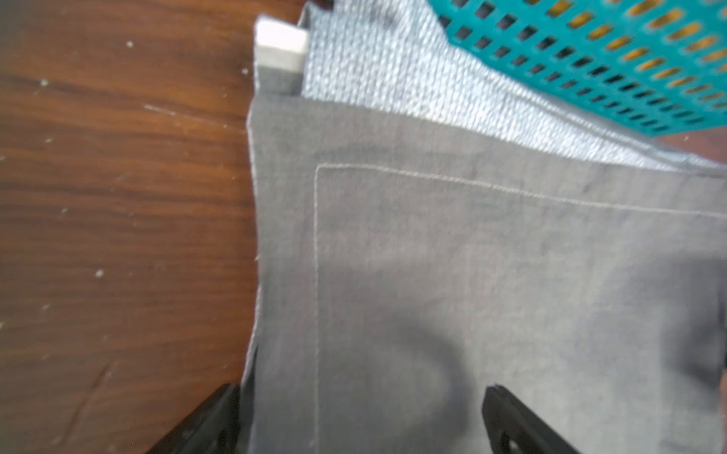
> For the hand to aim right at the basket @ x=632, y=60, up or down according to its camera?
Go up to aim at the basket @ x=632, y=60.
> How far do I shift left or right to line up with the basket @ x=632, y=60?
From here, 115 millimetres right.
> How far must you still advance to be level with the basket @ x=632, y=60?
66 millimetres more.
